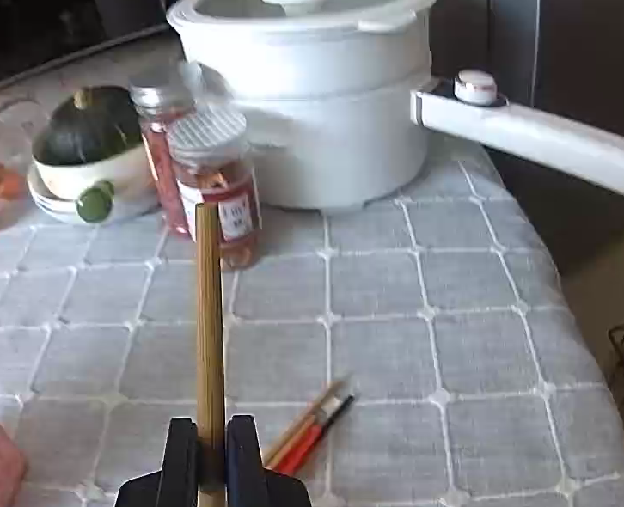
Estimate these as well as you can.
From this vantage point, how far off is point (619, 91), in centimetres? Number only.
63.2
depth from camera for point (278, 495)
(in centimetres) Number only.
8.9
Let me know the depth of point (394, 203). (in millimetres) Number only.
479
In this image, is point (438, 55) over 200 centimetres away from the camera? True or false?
false
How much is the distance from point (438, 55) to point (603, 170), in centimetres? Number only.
34.3
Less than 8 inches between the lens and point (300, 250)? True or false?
false
